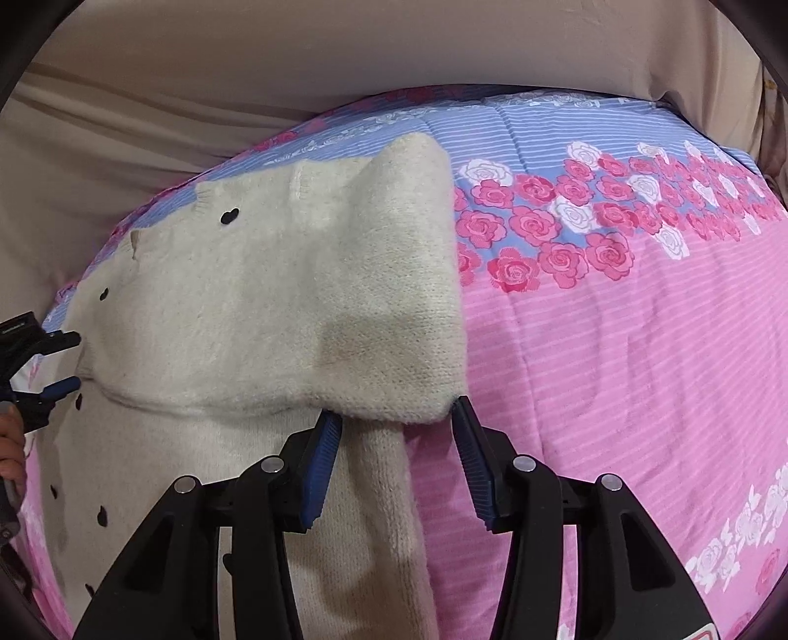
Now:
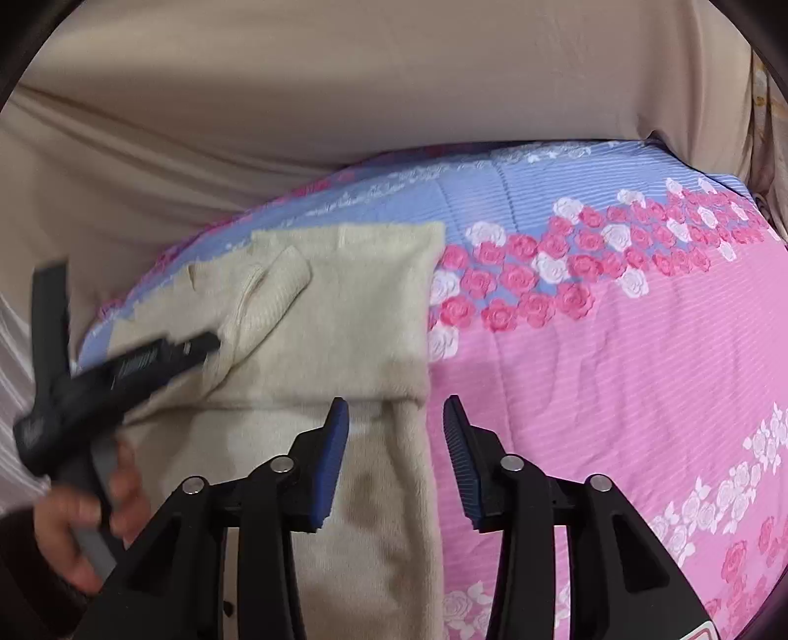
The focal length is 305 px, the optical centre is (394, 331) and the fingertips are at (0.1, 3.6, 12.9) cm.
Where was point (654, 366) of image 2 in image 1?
[708, 346]
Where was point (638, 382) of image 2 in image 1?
[694, 367]
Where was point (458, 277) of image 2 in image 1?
[451, 219]
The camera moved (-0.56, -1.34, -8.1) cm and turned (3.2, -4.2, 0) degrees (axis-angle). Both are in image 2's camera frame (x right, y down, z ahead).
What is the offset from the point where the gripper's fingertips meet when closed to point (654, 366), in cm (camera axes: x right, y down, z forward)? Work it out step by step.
In image 1: (708, 346)
Lens distortion: too large to triangulate
Depth ~ 17.1 cm
Right of the camera ~ 20.2 cm
Down from the camera ~ 2.7 cm
Offset = (right, down, depth) - fingertips = (20.2, 2.7, 17.1) - (0.1, 3.6, 12.9) = (20.1, -0.9, 4.2) cm
Between the fingers? no
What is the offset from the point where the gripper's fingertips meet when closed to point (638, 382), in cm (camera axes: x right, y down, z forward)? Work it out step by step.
In image 1: (694, 367)
Lens distortion: too large to triangulate
Depth ~ 17.4 cm
Right of the camera ~ 18.5 cm
Down from the camera ~ 3.9 cm
Offset = (right, down, depth) - fingertips = (18.5, 3.9, 17.4) - (0.1, 3.6, 12.9) = (18.4, 0.3, 4.5) cm
Between the fingers? no
